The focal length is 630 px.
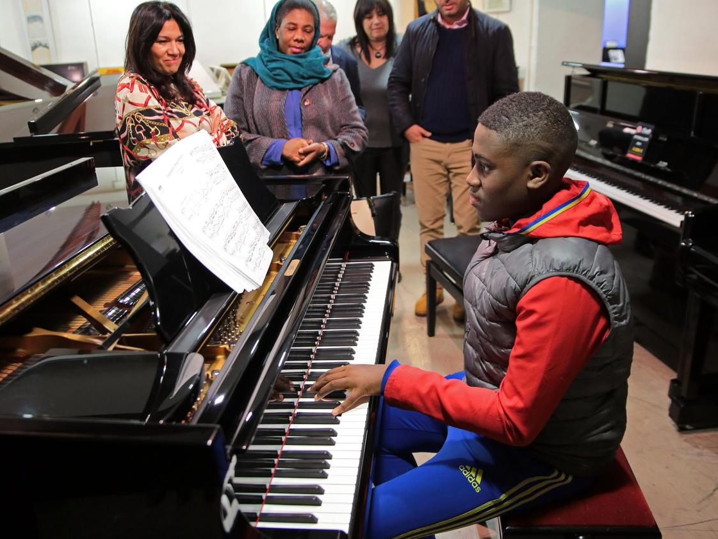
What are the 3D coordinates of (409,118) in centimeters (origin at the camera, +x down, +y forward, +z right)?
(-84, 347, 28)

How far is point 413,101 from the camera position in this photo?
3.51 meters

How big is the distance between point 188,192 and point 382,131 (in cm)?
269

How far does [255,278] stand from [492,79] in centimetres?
235

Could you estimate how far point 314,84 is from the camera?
8.85 feet

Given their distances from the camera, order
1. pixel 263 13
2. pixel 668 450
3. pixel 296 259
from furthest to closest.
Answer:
pixel 263 13, pixel 668 450, pixel 296 259

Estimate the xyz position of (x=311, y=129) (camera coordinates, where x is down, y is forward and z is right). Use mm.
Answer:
(-608, 2726, -206)

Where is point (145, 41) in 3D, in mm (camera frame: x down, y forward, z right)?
(-756, 2077, -709)

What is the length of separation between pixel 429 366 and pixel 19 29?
6.37 meters

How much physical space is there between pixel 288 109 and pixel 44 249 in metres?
1.39

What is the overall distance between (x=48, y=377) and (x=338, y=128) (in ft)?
6.33

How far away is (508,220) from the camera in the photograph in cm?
130

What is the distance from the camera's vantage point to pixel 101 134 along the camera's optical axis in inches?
122

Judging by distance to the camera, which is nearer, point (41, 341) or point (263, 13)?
point (41, 341)

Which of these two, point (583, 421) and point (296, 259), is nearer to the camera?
point (583, 421)

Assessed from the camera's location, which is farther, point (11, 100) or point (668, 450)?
point (11, 100)

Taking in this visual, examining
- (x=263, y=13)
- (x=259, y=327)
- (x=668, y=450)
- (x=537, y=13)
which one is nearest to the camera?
(x=259, y=327)

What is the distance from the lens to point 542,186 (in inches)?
46.9

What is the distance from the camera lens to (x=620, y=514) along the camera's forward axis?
4.26 feet

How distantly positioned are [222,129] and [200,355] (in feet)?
4.49

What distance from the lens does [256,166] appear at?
104 inches

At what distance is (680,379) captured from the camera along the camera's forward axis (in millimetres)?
2445

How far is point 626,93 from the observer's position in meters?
3.18
